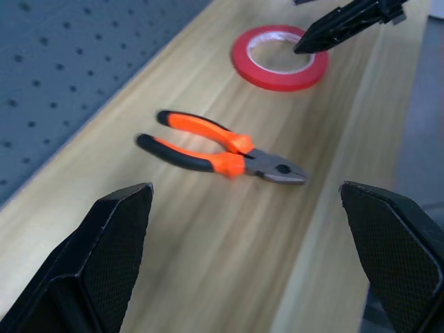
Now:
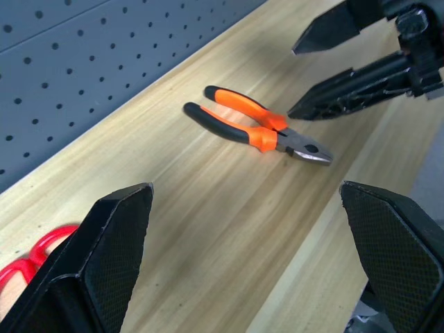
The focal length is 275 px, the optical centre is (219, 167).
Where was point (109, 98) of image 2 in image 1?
[48, 141]
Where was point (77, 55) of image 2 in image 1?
out of view
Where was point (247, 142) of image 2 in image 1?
[212, 171]
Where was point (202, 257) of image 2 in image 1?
[183, 318]
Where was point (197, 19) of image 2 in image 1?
[136, 36]
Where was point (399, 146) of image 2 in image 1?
[369, 147]
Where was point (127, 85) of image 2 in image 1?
[67, 123]
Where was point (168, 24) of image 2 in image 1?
[103, 47]
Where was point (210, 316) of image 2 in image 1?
out of view
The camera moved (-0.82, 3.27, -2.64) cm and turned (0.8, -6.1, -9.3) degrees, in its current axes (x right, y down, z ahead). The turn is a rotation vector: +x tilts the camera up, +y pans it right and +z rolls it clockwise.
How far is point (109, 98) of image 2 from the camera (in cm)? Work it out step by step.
Match in image 1: (48, 141)
Lens distortion: small
Corrected for the turn = (48, 141) rotated by (-0.8, 6.1, 9.3) degrees = (92, 123)
Disparity in y = 123 − 98 = 25 px
Pixels from centre = 123 − 167 = -44 px
Depth = (focal length × move down − pixels from centre × move ahead) ÷ disparity = (275 × 3.27 − (-44) × (-2.64)) ÷ 25 = (899.25 − 116.16) ÷ 25 = 783.09 ÷ 25 = 31.3 cm
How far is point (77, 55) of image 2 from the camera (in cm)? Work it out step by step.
Match in image 1: out of view, so can't triangulate
Depth ≈ 24.9 cm
